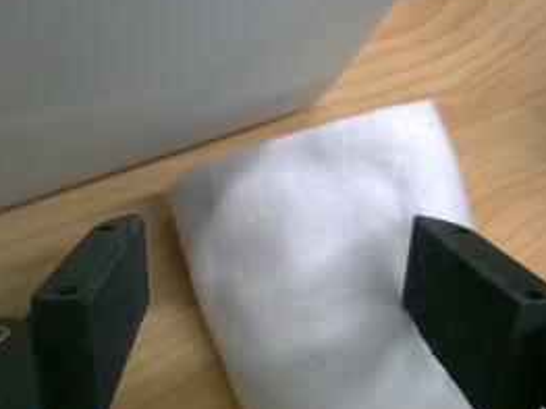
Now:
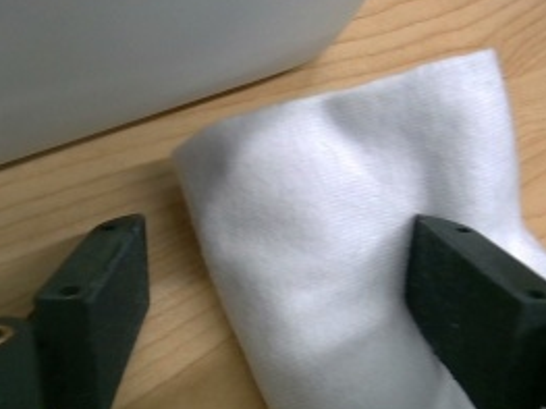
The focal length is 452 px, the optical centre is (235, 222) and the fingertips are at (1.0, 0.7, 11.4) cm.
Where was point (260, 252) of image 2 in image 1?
[239, 274]
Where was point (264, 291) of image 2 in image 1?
[243, 308]
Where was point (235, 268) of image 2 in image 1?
[220, 287]
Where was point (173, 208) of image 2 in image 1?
[167, 239]
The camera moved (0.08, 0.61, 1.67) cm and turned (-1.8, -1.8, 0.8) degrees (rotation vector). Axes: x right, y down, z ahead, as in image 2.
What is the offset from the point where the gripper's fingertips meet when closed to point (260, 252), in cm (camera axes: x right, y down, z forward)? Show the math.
Same point in image 1: (239, 274)
Lens distortion: small
With the camera's turn undone = (239, 274) rotated by (1.8, 1.8, -0.8) degrees = (254, 260)
Shift in y = 260 − 252 = 8 px, too small to triangulate
Depth by eye ≈ 12.0 cm
Right of the camera = (x − centre x) × depth / focal length = (260 − 235) × 12.0 / 452 = 0.7 cm
Down from the camera = (y − centre y) × depth / focal length = (252 − 222) × 12.0 / 452 = 0.8 cm
Offset = (right, down, depth) − fingertips = (0.7, 0.8, 12.0) − (1.0, 0.7, 11.4) = (-0.3, 0.1, 0.6) cm
Between the fingers? maybe
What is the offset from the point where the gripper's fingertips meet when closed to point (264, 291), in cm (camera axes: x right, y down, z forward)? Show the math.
Same point in image 1: (243, 308)
Lens distortion: small
With the camera's turn undone = (243, 308) rotated by (1.8, 1.8, -0.8) degrees = (258, 293)
Shift in x = 258 − 264 = -6 px, too small to triangulate
Depth by eye ≈ 11.0 cm
Right of the camera = (x − centre x) × depth / focal length = (264 − 235) × 11.0 / 452 = 0.7 cm
Down from the camera = (y − centre y) × depth / focal length = (291 − 222) × 11.0 / 452 = 1.7 cm
Offset = (right, down, depth) − fingertips = (0.7, 1.7, 11.0) − (1.0, 0.7, 11.4) = (-0.3, 1.0, -0.4) cm
Between the fingers? yes
